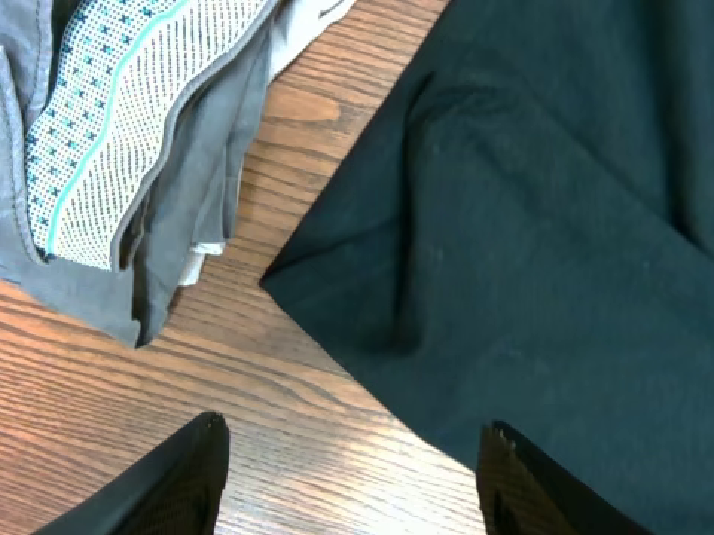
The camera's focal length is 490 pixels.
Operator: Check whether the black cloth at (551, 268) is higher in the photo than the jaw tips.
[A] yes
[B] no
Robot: [A] yes
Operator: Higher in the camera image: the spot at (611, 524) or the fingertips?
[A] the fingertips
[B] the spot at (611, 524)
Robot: [A] the fingertips
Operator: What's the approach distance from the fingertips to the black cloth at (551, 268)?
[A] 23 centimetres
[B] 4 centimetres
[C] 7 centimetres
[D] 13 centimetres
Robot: [D] 13 centimetres
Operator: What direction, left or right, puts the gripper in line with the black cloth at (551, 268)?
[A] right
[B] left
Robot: [A] right
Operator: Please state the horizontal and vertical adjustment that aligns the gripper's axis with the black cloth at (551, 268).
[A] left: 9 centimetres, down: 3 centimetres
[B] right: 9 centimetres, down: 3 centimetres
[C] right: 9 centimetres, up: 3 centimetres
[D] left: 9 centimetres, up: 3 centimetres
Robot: [B] right: 9 centimetres, down: 3 centimetres
